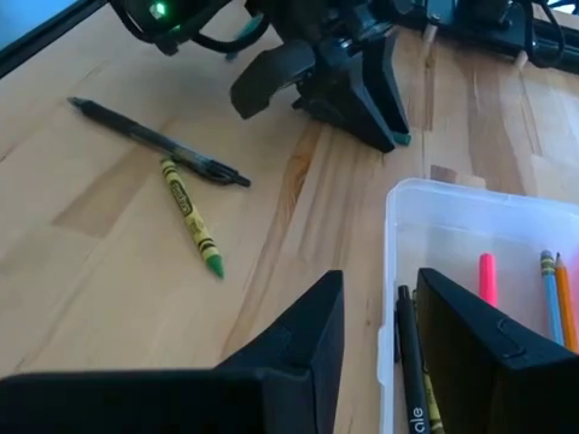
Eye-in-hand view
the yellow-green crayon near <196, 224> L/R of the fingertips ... left
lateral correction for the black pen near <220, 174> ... left
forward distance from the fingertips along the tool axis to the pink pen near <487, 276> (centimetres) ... 11
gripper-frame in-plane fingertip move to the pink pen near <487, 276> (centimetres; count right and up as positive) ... 8, -6
